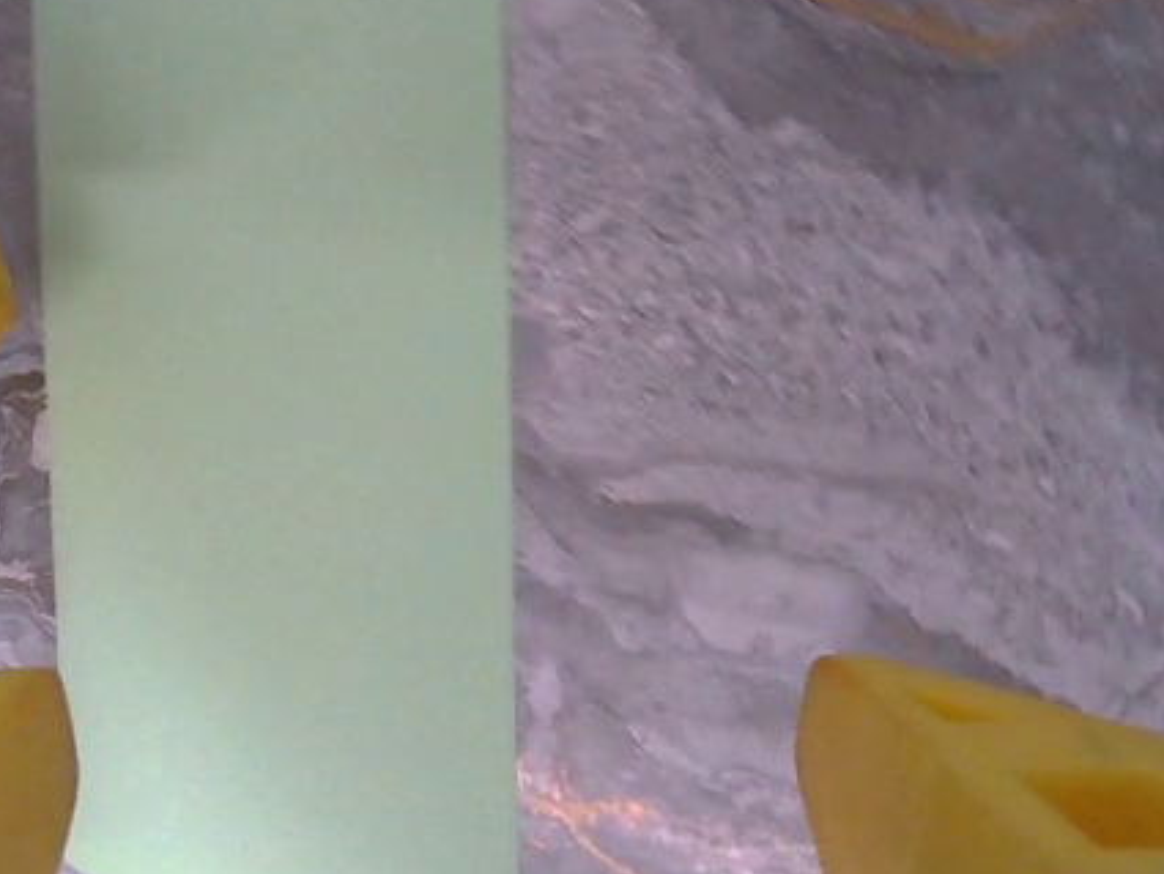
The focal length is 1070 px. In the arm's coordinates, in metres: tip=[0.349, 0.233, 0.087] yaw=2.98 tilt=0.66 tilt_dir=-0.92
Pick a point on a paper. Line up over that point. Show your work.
Paper: at (275, 365)
Where the gripper would land: (675, 551)
Offset right in the picture ≈ -0.069 m
Offset up in the picture ≈ 0.026 m
Picture right, in the arm's axes = (cos(yaw), sin(yaw)) = (cos(2.98), sin(2.98)) = (-0.987, 0.161)
Picture up, in the arm's axes = (-sin(yaw), cos(yaw)) = (-0.161, -0.987)
Move = offset right × picture right + offset up × picture up = -0.069 × (-0.987, 0.161) + 0.026 × (-0.161, -0.987) = (0.064, -0.037) m
New position = tip + move = (0.349, 0.233) + (0.064, -0.037) = (0.413, 0.196) m
Distance to move = √(0.064² + (-0.037)²) = 0.074 m
Lined up to begin with (within 0.02 m)? 0.074 ≥ 0.02, so no
